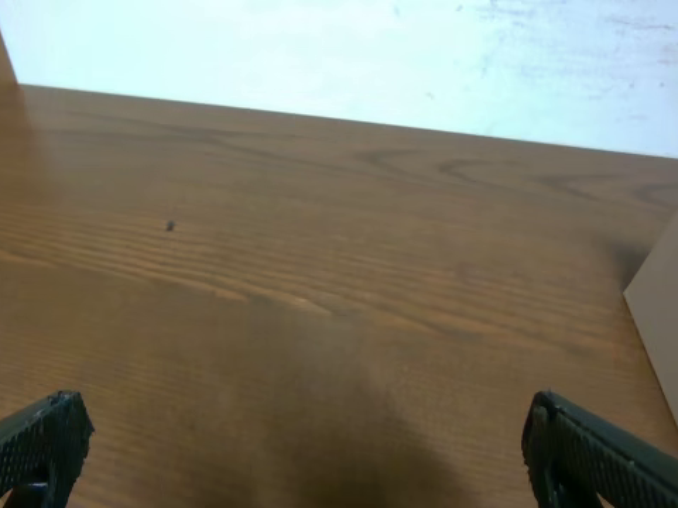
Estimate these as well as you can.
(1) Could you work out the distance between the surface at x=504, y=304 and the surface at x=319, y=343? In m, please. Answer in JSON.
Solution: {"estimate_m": 0.147}
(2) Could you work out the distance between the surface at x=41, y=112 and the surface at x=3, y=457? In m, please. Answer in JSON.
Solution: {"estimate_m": 0.628}
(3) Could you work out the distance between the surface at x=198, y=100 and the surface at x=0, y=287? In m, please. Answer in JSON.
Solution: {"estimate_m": 0.382}
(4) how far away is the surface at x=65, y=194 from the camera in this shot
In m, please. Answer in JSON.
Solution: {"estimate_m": 0.418}
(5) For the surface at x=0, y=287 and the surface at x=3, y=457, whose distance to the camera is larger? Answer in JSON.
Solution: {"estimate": "surface at x=0, y=287"}
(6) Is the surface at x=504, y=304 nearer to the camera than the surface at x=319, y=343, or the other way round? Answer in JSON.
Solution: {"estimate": "surface at x=319, y=343"}
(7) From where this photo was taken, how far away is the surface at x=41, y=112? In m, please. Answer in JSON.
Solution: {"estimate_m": 0.557}
